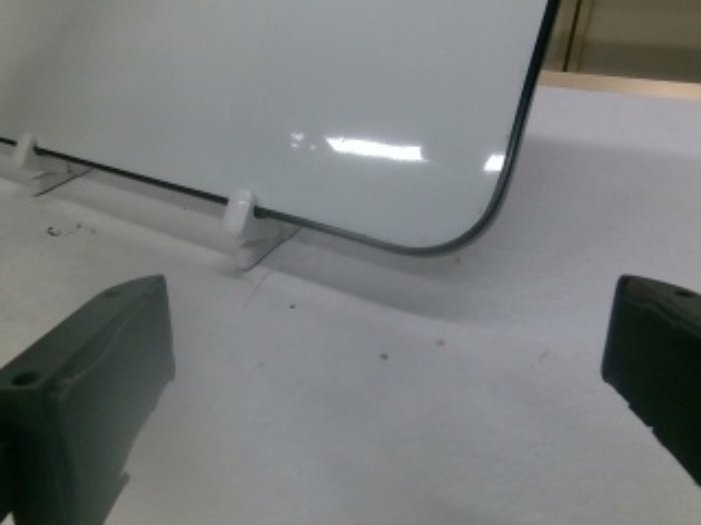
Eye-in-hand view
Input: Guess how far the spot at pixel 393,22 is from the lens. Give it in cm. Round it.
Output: 18 cm
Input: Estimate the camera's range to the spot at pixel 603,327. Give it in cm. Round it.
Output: 18 cm
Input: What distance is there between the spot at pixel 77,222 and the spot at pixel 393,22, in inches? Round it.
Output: 8 in
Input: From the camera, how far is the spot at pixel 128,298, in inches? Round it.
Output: 3 in
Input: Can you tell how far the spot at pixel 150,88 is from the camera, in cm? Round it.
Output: 23 cm
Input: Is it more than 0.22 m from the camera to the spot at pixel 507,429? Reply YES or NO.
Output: NO
